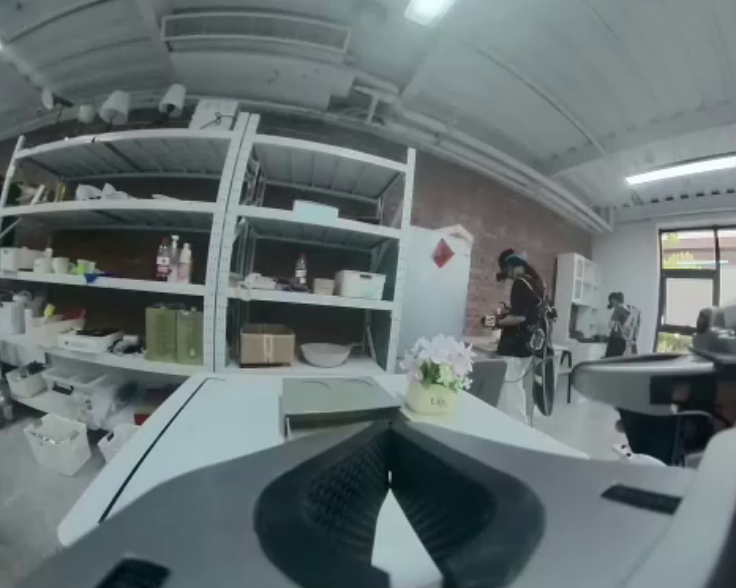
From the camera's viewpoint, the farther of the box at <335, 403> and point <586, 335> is point <586, 335>.
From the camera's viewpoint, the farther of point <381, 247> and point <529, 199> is point <529, 199>.
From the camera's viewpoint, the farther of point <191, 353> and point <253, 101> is point <253, 101>.
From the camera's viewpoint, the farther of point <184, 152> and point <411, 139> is point <411, 139>.
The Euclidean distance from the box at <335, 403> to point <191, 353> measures 108cm.
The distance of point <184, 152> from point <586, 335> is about 481cm.
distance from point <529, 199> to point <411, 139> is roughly 174cm
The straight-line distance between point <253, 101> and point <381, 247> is 156cm.
